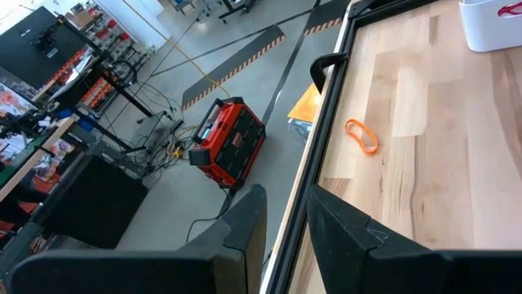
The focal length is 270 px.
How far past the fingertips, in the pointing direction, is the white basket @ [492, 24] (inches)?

roughly 11.0 inches

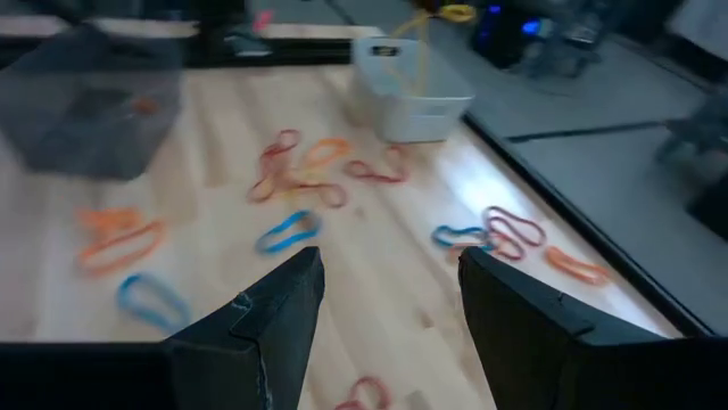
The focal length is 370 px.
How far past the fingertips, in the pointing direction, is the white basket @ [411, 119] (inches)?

roughly 17.4 inches

